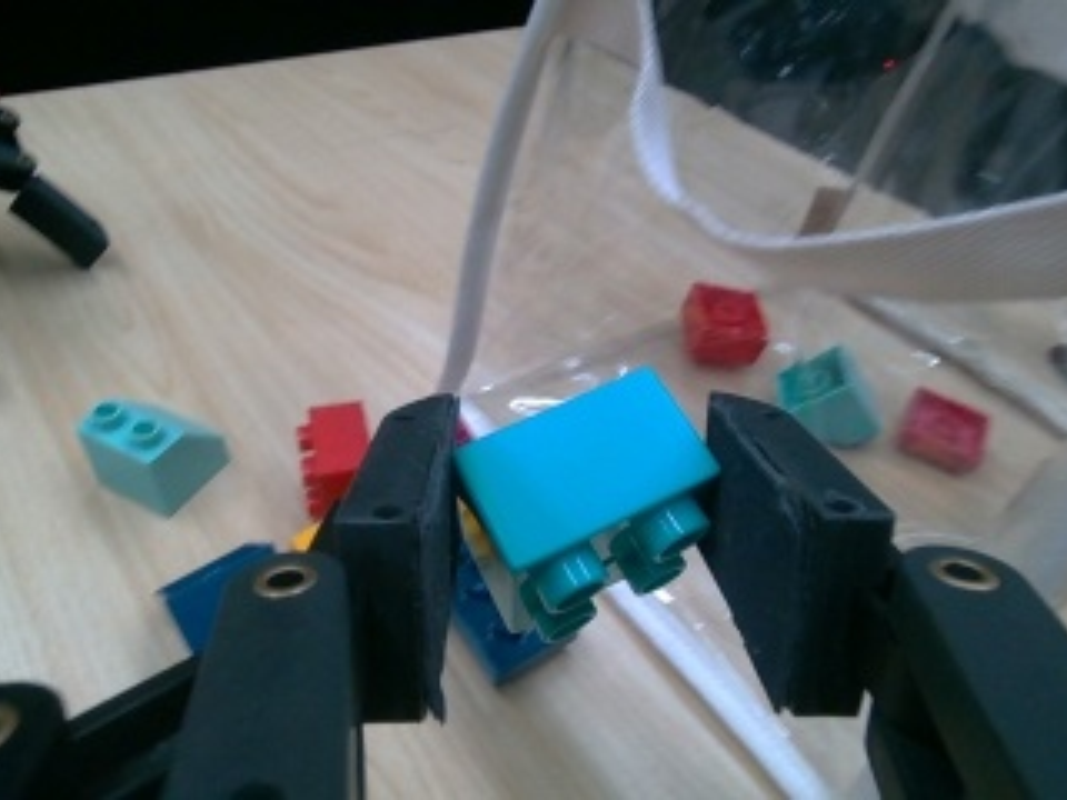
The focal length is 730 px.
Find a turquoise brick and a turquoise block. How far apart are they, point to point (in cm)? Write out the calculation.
Turquoise brick: pixel (578, 478), depth ≈ 9.1 cm
Turquoise block: pixel (158, 455), depth ≈ 23.1 cm
Offset in the image plane ≈ 12.4 cm
Depth offset = 23.1 - 9.1 = 14.0 cm
Straight-line distance = sqrt(offset in the image plane^2 + depth offset^2) = sqrt(12.4^2 + 14.0^2) = 18.7 cm
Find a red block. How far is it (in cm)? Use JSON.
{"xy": [721, 315], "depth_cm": 32.6}
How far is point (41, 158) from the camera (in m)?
0.412
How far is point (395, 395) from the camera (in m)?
0.304
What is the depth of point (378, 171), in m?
0.445
